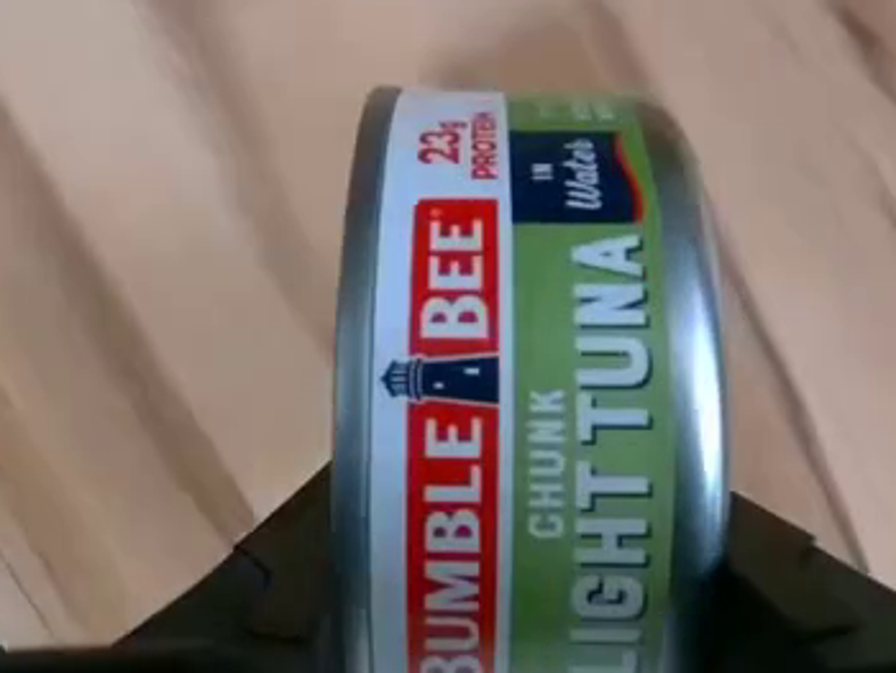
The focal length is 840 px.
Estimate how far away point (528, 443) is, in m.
0.069
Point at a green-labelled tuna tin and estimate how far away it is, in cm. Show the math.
Pixel: (533, 426)
Opposite edges: (337, 428), (724, 436)
Size in the image = sqrt((724 - 337)^2 + (436 - 428)^2) = 387 px
True size ≈ 3.3 cm
Distance = focal length * true size / size in the image = 840 * 3.3 / 387 = 7.2 cm
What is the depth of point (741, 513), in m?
0.084
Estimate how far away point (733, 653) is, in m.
0.070
